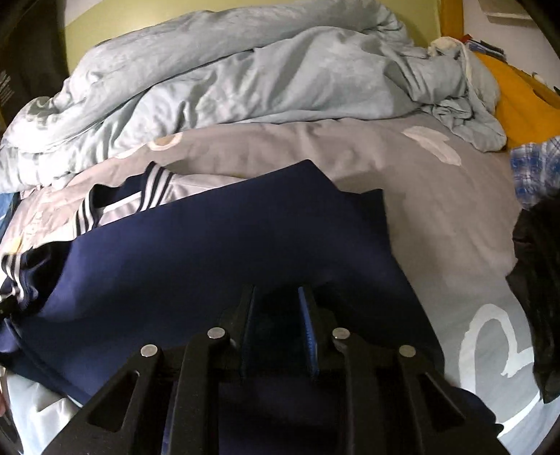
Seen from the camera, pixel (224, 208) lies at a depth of 0.173 metres.
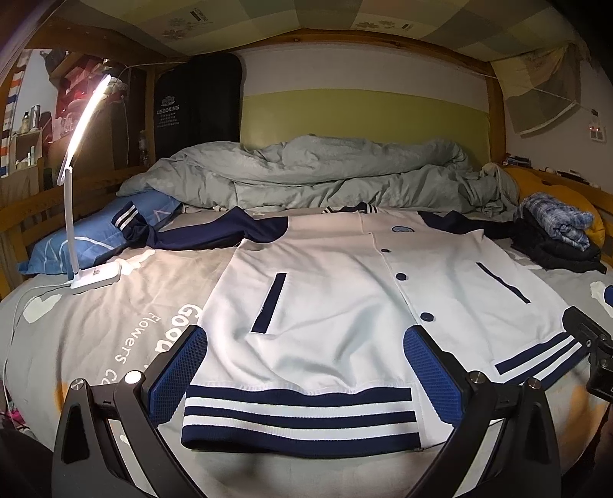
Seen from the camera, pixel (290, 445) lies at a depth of 0.130 metres.
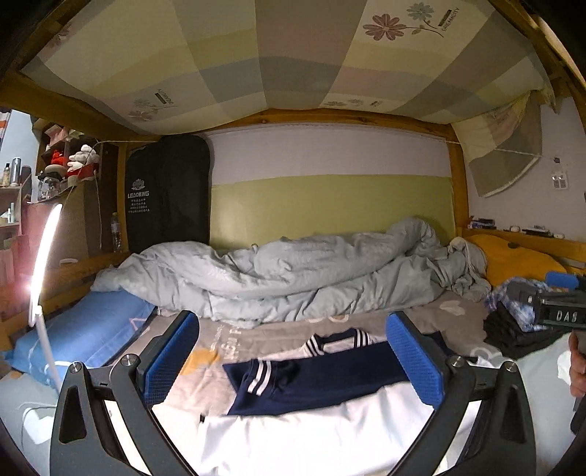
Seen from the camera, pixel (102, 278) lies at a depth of 0.673 metres.
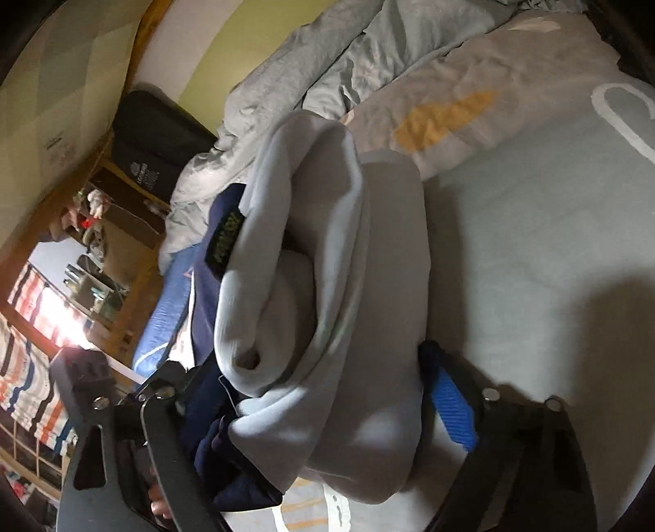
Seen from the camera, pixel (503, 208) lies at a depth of 0.115 metres.
